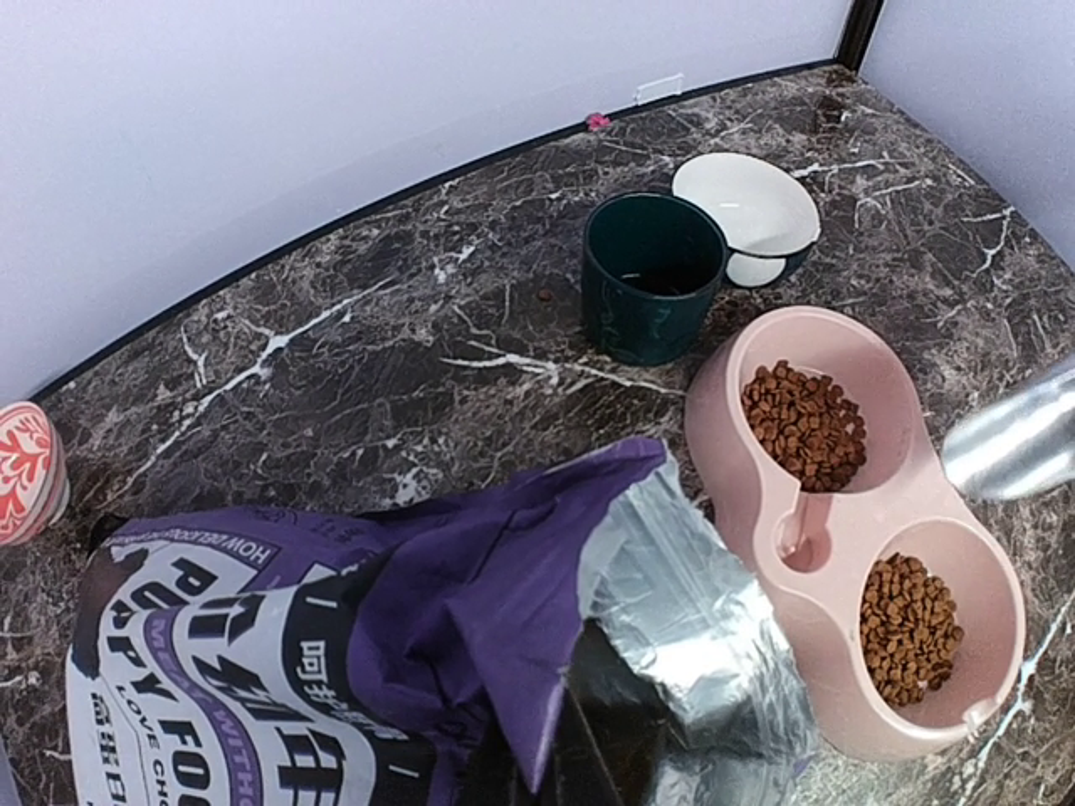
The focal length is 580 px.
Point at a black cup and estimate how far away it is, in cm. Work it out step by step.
Pixel: (655, 252)
Edge pixels: (655, 193), (655, 363)
Size in the image = 363 - 193 = 170 px
Actual size: about 11.1 cm
Depth = focal length * actual size / size in the image = 580 * 11.1 / 170 = 37.9 cm
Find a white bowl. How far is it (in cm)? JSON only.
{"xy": [766, 217], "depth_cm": 39.8}
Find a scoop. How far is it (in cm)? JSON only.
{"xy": [1010, 452], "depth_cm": 21.1}
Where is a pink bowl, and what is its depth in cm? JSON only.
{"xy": [812, 546], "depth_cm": 28.2}
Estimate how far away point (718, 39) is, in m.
0.52
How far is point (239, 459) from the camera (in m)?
0.36
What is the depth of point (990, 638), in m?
0.25
